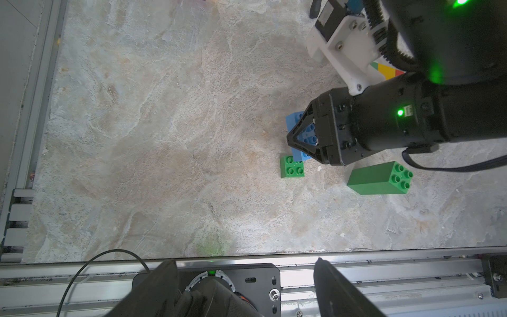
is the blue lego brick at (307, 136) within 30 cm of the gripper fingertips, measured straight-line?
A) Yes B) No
A)
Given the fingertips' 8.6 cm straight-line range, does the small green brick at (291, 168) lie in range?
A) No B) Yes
A)
